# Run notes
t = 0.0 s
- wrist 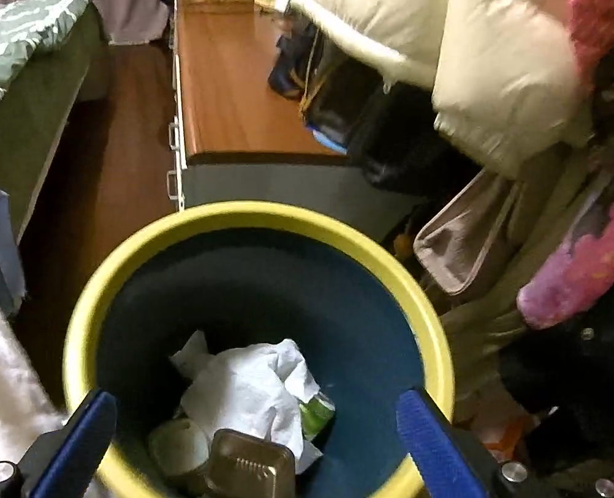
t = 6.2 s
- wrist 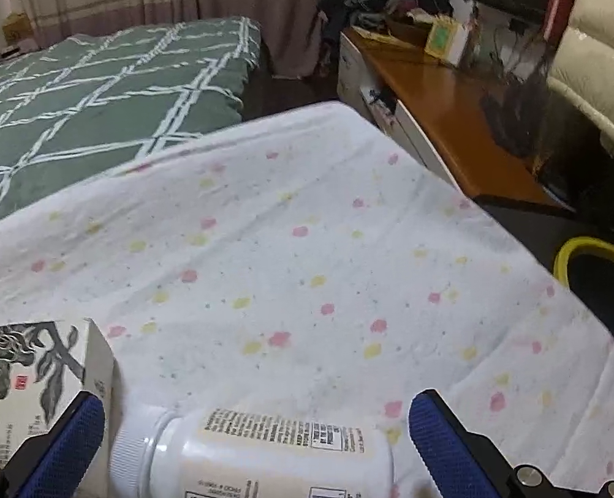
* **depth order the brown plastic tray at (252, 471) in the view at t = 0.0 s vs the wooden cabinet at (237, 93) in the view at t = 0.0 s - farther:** wooden cabinet
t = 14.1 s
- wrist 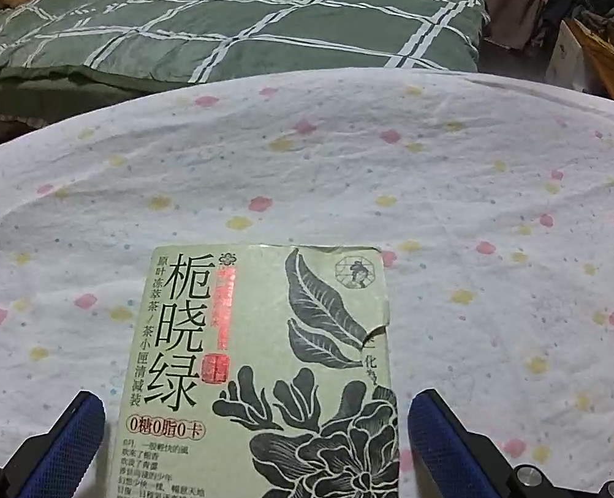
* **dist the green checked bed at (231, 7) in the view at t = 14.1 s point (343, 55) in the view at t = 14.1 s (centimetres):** 46.0
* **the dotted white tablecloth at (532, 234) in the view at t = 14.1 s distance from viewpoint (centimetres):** 15.8
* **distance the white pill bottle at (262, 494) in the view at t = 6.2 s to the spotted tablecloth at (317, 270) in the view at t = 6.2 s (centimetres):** 13.4
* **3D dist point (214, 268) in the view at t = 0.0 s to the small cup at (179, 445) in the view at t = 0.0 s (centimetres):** 15.2
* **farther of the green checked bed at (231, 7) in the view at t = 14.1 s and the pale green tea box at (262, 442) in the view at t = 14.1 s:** green checked bed
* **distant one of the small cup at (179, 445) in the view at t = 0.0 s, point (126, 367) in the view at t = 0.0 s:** small cup at (179, 445) in the view at t = 0.0 s
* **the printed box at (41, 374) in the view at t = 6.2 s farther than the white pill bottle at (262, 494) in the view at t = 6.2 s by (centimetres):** 2.9
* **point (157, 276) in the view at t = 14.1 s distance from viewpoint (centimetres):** 10.5
